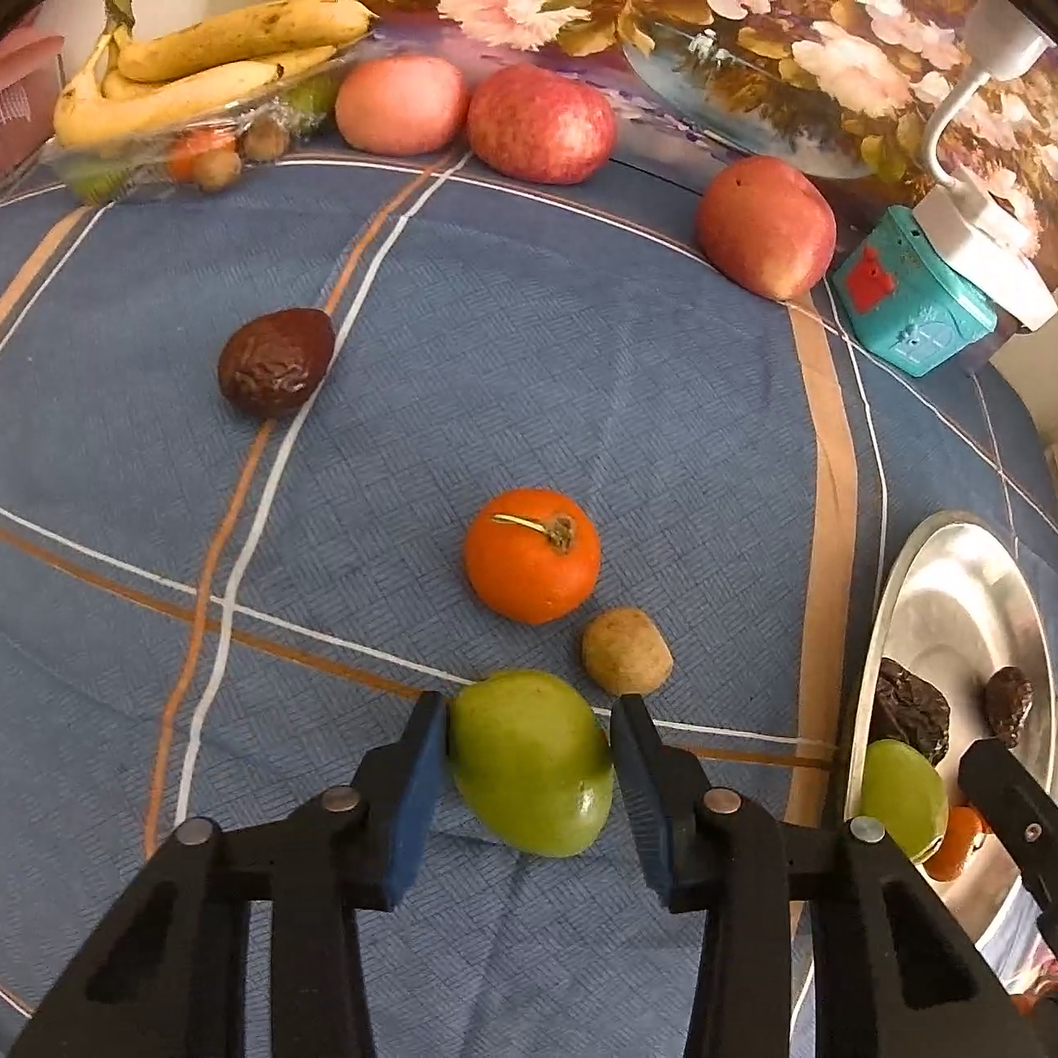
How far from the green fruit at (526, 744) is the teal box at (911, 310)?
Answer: about 29.1 centimetres
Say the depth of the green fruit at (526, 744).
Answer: about 10.6 centimetres
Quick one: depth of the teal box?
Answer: about 18.4 centimetres
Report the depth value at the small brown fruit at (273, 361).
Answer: about 12.2 centimetres
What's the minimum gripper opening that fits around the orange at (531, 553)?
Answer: about 3.5 centimetres
